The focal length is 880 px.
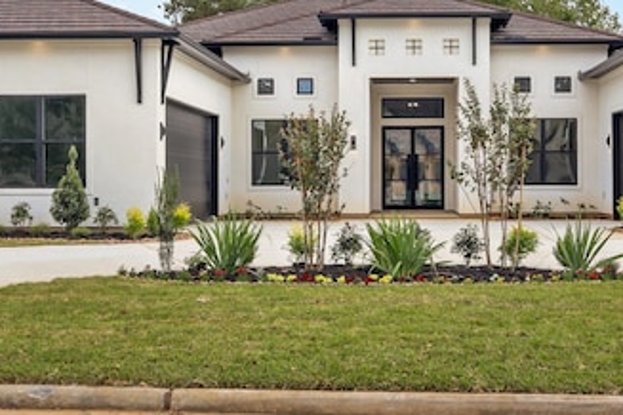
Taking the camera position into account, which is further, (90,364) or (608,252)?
(608,252)

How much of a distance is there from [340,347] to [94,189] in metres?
12.6

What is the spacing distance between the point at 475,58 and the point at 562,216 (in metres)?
4.96

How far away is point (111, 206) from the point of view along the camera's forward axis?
18645 mm

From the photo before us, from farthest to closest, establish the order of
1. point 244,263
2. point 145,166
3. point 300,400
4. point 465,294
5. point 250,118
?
point 250,118
point 145,166
point 244,263
point 465,294
point 300,400

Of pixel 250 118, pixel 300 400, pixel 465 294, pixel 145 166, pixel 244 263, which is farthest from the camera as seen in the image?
pixel 250 118

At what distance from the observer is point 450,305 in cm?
840

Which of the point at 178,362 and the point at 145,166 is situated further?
the point at 145,166

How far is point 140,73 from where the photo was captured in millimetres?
18282

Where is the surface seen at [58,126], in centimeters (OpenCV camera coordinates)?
(-529, -171, 1880)

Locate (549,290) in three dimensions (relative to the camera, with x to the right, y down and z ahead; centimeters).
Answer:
(248, 86, 912)

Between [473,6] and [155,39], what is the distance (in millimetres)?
8934

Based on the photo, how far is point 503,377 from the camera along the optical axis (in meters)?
6.31

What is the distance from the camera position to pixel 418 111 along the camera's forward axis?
25.7 meters

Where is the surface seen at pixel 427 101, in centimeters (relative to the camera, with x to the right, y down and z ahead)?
(341, -310, 2560)

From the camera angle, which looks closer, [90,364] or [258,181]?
[90,364]

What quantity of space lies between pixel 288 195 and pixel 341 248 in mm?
13232

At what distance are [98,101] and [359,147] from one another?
290 inches

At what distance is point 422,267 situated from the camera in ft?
35.0

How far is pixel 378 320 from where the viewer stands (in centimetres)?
786

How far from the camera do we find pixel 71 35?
1819 centimetres

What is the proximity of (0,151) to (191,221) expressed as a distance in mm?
4293

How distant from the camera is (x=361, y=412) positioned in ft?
20.1
